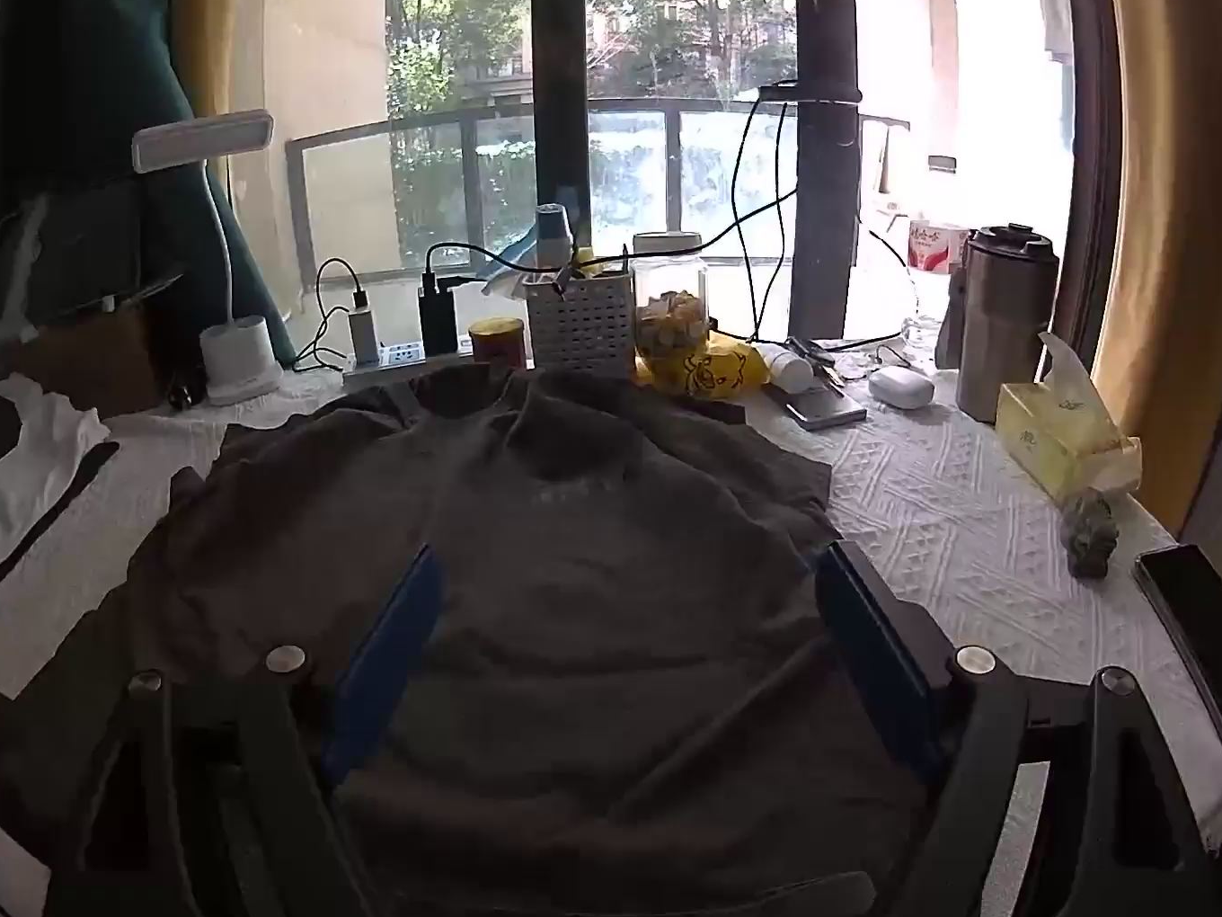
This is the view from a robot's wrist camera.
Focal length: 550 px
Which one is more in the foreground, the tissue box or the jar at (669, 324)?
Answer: The tissue box.
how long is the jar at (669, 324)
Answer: About 4.4 inches.
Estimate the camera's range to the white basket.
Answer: About 19.4 inches.
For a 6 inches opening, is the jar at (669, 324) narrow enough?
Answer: Yes.
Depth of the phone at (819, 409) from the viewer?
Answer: About 18.0 inches.
